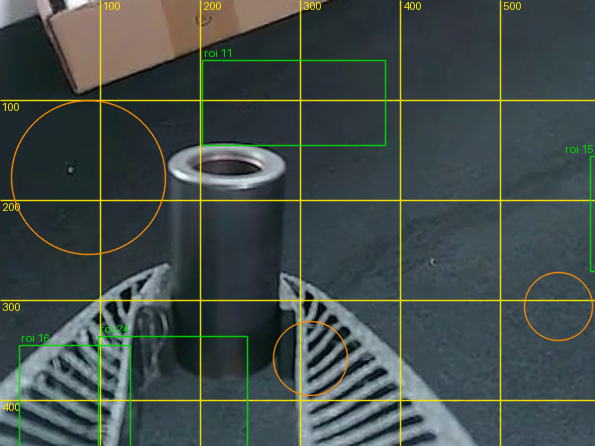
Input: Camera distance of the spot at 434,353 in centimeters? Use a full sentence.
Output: The camera sees the spot at 434,353 at a depth of 25.3 cm.
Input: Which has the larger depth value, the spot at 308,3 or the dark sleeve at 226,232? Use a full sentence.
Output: Depth comparison of the spot at 308,3 and the dark sleeve at 226,232: the farther is the spot at 308,3.
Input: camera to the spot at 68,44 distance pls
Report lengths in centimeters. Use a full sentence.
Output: From the lens, the spot at 68,44 is about 35.5 cm away.
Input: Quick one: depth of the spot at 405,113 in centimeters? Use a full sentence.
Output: The spot at 405,113 lies at roughly 33.3 cm from the camera.
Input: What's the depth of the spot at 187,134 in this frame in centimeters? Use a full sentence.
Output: The distance between the lens and the spot at 187,134 is 34.4 cm.
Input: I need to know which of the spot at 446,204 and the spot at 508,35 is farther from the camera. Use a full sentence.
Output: Of the spot at 446,204 and the spot at 508,35, the one sitting further away is the spot at 508,35.
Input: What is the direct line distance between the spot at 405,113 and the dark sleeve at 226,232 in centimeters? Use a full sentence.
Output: The vector from the spot at 405,113 to the dark sleeve at 226,232 has a length of 23.2 cm.
